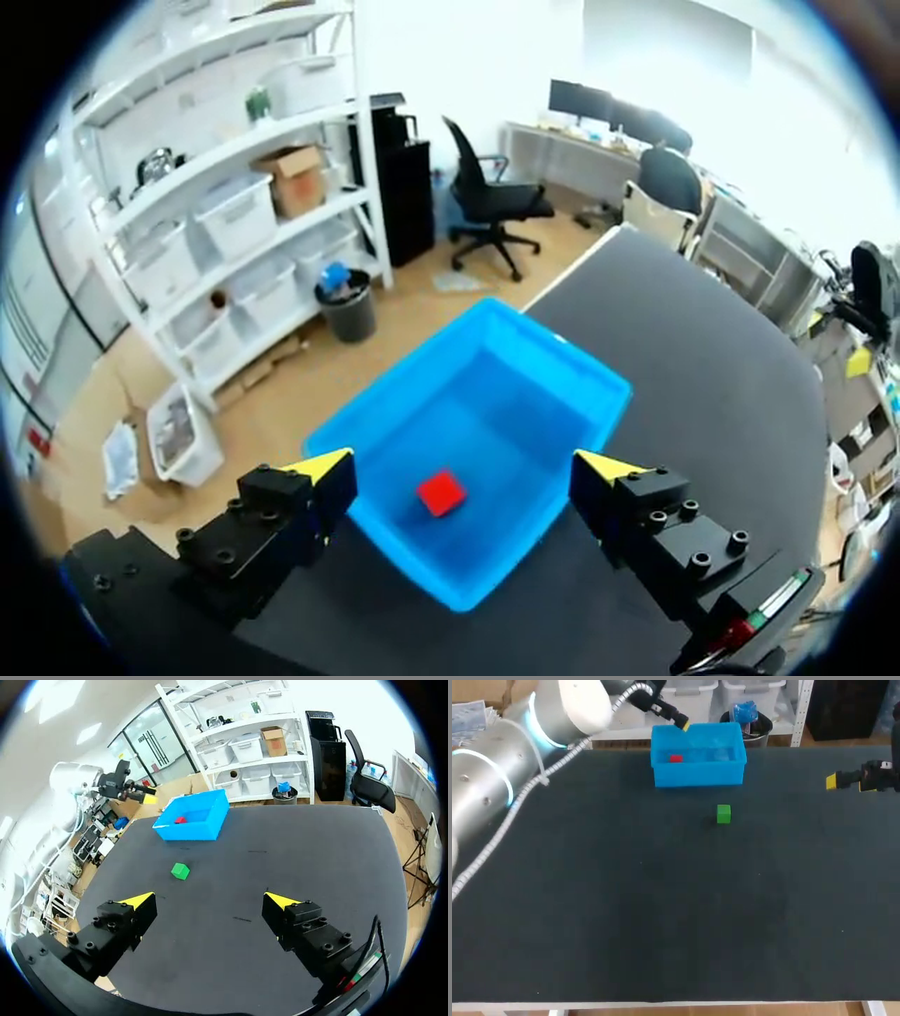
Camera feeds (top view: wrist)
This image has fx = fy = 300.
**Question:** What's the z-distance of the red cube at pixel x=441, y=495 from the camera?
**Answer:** 8 in

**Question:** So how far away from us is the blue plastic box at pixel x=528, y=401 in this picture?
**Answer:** 12 in

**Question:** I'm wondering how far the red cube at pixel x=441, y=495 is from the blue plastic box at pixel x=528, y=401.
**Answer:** 5 in

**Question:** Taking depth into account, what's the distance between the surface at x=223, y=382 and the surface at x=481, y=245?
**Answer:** 62 in

